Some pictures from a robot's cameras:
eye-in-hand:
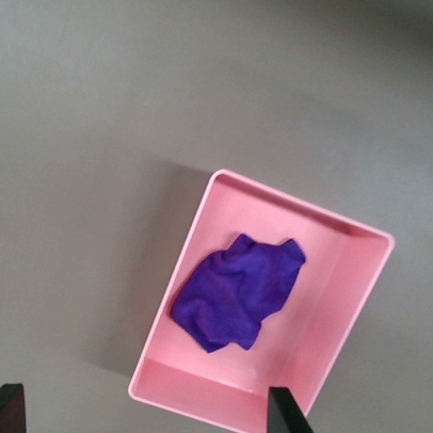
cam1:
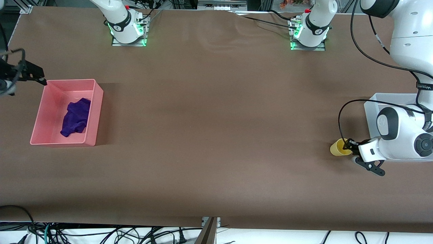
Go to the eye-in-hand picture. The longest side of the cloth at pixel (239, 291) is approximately 182mm.
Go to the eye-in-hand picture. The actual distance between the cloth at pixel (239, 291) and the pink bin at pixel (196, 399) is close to 165mm.
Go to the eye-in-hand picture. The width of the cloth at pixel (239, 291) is 125mm.
